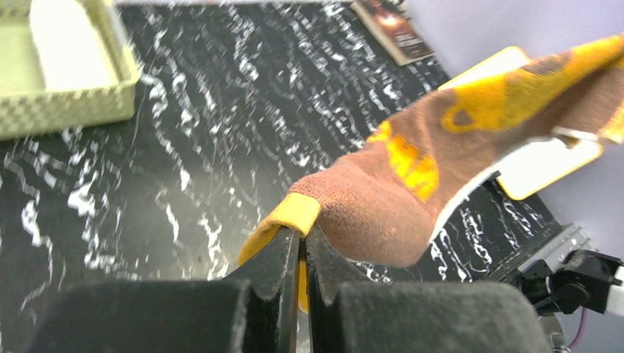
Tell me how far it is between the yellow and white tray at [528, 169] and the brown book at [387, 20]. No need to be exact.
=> 495 millimeters
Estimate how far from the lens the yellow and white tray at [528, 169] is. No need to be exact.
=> 660 millimeters
